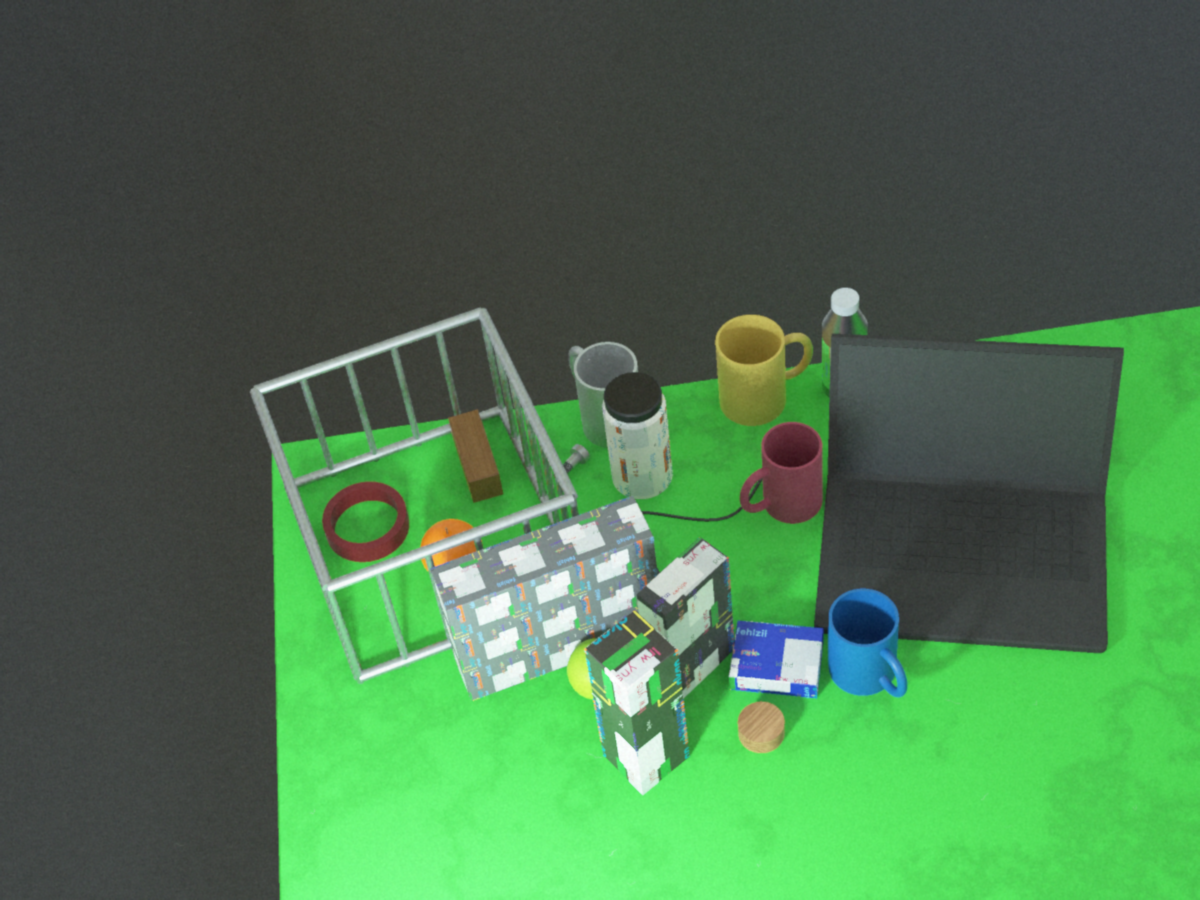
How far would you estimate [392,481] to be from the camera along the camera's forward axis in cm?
225.5

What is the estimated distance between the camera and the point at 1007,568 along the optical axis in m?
2.09

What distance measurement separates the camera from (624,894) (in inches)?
75.30

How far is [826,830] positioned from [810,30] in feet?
7.33

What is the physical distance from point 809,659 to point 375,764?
18.18 inches

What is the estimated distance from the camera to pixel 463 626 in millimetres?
1958

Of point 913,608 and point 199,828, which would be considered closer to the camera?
point 913,608

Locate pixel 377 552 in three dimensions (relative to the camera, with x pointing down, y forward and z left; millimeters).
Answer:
(114, 2178, 247)

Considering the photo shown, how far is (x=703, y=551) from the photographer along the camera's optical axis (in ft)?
6.39

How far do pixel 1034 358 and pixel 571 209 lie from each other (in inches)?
64.29

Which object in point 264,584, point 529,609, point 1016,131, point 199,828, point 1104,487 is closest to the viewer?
point 529,609

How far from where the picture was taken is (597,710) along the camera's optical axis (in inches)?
76.04

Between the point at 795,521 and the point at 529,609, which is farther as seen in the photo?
the point at 795,521

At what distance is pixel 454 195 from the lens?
11.876ft

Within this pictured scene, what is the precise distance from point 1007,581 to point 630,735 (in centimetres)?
46.6

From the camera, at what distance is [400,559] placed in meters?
1.96

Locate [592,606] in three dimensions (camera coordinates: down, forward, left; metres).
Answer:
(0.161, 2.014, 0.008)
